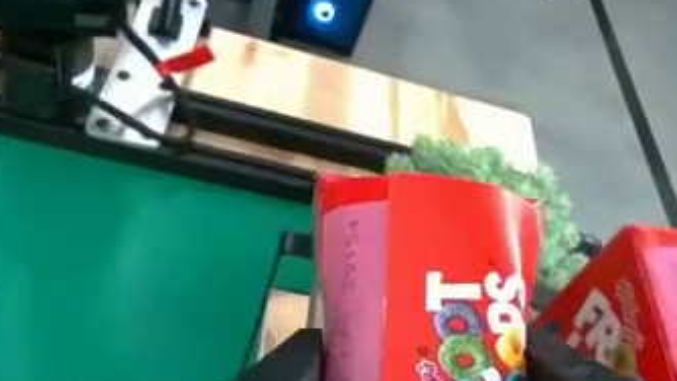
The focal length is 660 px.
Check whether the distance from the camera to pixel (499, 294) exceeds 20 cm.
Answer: No.
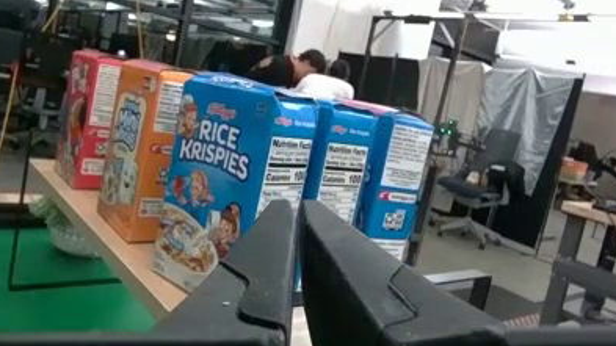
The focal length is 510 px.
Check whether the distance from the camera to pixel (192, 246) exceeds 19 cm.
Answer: Yes.
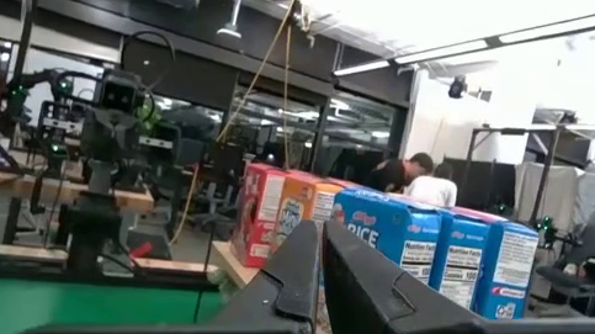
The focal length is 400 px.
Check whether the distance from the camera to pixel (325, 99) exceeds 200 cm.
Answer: Yes.
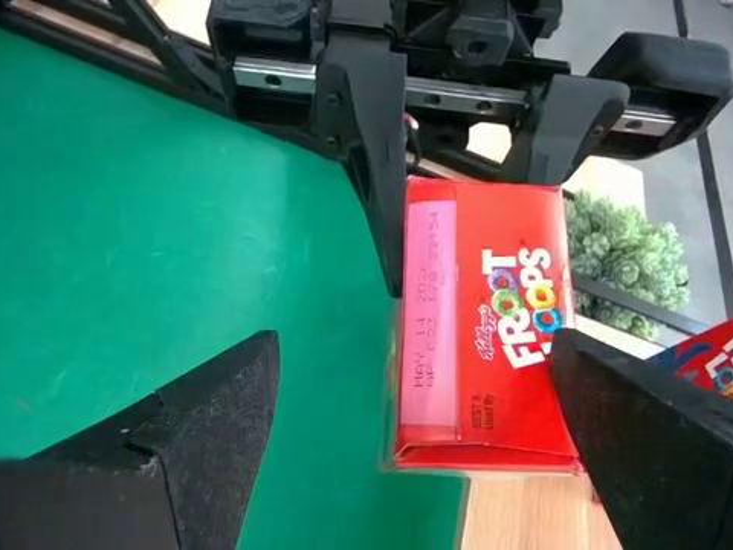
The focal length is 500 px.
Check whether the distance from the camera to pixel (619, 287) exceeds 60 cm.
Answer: No.
